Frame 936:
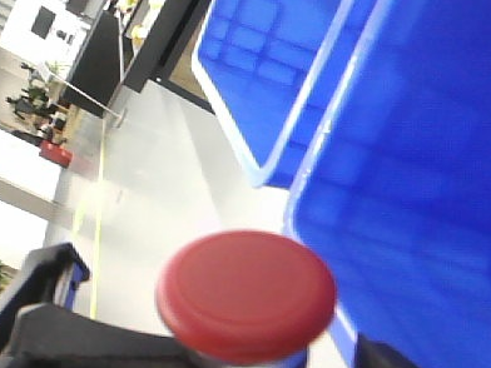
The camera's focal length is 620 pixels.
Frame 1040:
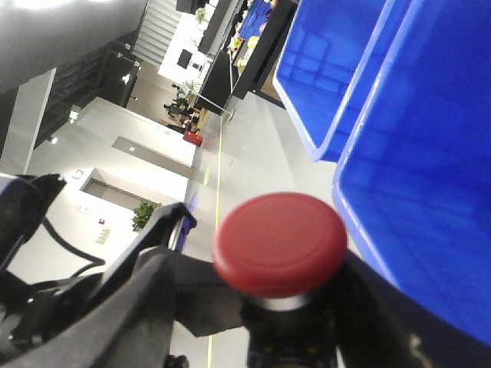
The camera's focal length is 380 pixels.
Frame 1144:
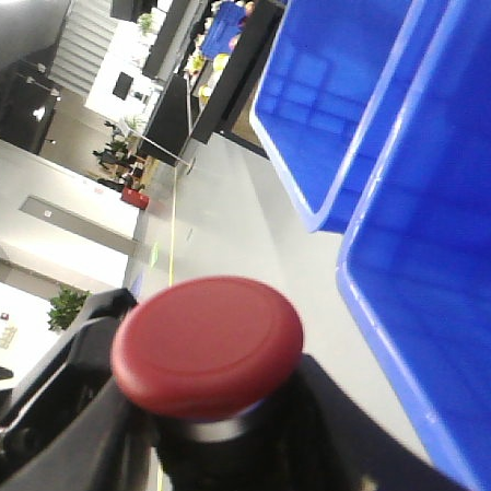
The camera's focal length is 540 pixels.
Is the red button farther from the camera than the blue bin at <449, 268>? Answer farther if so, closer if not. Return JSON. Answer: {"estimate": "closer"}
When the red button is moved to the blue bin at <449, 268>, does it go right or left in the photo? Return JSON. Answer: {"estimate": "right"}
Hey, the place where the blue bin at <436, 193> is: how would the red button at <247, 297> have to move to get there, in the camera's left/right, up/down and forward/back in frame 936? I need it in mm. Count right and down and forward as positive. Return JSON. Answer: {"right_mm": 138, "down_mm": -34, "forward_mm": 238}
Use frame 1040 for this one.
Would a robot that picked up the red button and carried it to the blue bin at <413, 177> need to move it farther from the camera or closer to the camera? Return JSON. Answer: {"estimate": "farther"}
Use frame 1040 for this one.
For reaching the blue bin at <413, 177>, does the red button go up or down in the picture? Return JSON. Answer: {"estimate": "up"}
